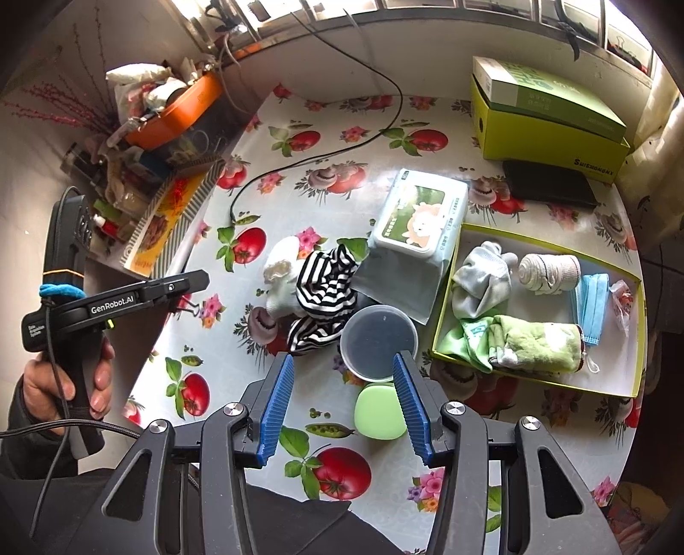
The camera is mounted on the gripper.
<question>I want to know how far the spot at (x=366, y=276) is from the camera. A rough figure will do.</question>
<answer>Somewhere near 28 cm.</answer>
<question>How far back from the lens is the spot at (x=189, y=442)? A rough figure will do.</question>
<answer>Somewhere near 6 cm.</answer>
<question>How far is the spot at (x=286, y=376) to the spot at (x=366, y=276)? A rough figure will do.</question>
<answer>approx 19 cm</answer>
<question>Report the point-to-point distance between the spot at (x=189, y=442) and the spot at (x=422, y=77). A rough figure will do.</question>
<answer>60 cm or so.</answer>
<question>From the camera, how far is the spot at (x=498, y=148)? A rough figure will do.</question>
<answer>About 31 cm from the camera.</answer>
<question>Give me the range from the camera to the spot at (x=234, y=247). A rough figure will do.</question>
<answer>The camera is 41 cm from the spot at (x=234, y=247).</answer>
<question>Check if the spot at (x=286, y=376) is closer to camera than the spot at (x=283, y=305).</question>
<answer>yes</answer>
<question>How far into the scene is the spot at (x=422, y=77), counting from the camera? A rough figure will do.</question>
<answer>I'd say 38 cm.</answer>
